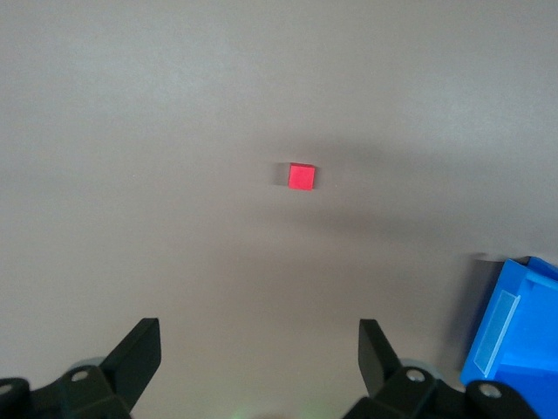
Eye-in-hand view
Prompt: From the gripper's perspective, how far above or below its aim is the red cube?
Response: Go 3 inches up.

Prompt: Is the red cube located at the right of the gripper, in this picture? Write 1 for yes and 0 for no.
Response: 1

